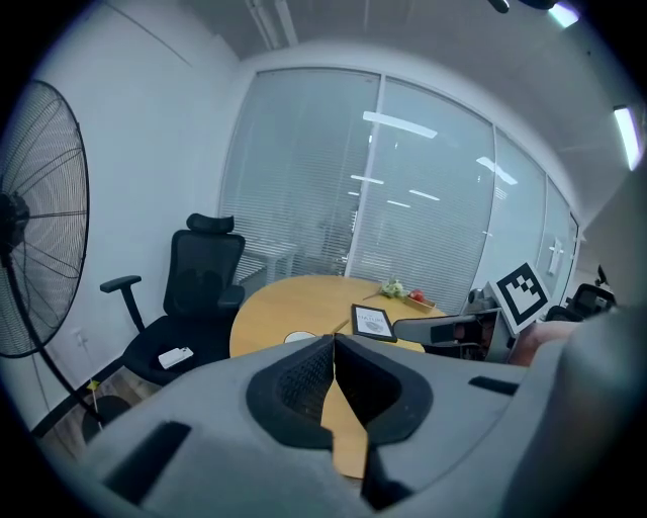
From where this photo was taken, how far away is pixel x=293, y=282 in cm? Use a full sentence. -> From the lens, pixel x=293, y=282 is about 75.7 centimeters away.
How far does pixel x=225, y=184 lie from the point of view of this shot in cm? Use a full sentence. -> The scene depth at pixel x=225, y=184 is 96.5 centimeters.
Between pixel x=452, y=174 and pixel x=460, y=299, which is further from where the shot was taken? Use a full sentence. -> Between pixel x=460, y=299 and pixel x=452, y=174, the more distant from the lens is pixel x=460, y=299.
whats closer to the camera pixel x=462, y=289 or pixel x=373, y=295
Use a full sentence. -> The nearer to the camera, of pixel x=462, y=289 and pixel x=373, y=295, is pixel x=373, y=295.
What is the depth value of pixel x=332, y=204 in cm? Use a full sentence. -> The depth of pixel x=332, y=204 is 95.8 centimeters.
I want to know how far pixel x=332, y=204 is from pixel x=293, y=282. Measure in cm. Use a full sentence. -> Measured point to point, pixel x=332, y=204 and pixel x=293, y=282 are 55.2 centimeters apart.
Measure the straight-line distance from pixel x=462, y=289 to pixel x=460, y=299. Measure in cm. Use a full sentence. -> The distance from pixel x=462, y=289 to pixel x=460, y=299 is 9.0 centimeters.
